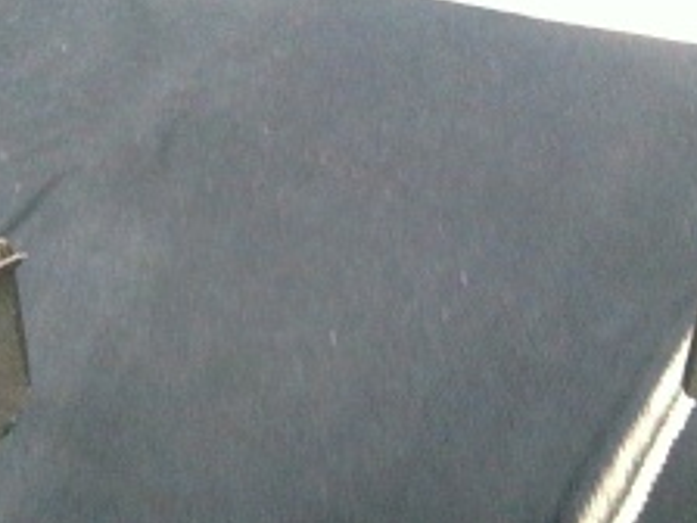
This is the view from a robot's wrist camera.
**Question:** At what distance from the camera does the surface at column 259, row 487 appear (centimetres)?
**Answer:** 14.6cm

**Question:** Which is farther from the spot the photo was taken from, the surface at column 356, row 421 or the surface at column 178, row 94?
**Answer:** The surface at column 178, row 94

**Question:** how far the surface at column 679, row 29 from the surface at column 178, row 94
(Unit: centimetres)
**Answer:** 21.1cm

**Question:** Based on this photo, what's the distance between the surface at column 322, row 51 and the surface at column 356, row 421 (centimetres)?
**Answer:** 16.5cm

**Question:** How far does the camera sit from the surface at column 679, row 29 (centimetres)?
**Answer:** 29.3cm

